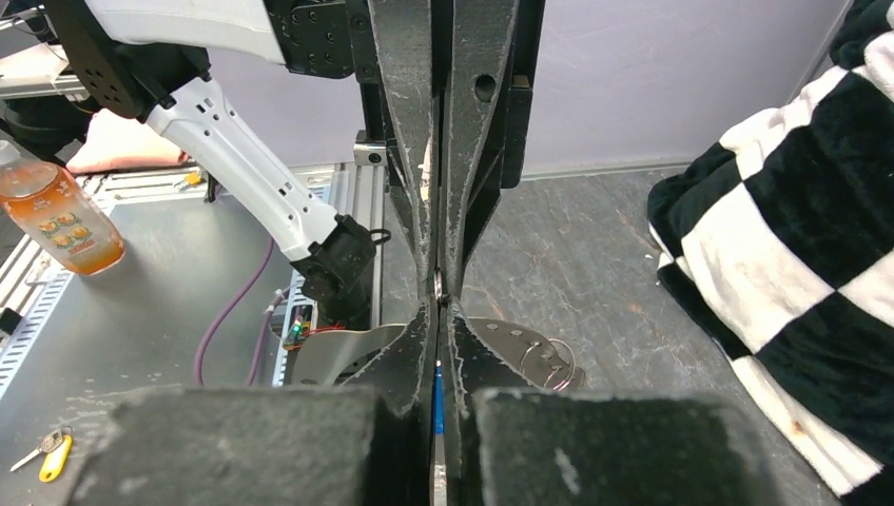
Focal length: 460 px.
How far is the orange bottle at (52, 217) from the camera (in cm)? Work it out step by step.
Actual span ≈ 8.3 cm
Edge pixels: (33, 237), (80, 190)
Span in pixels = √((80 - 33)² + (237 - 190)²) = 66 px
Distance = focal length · actual span / span in pixels = 460 · 8.3 / 66 = 57.8 cm
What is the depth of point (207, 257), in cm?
68.9
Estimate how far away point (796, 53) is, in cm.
71.1
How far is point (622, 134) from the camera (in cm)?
80.9
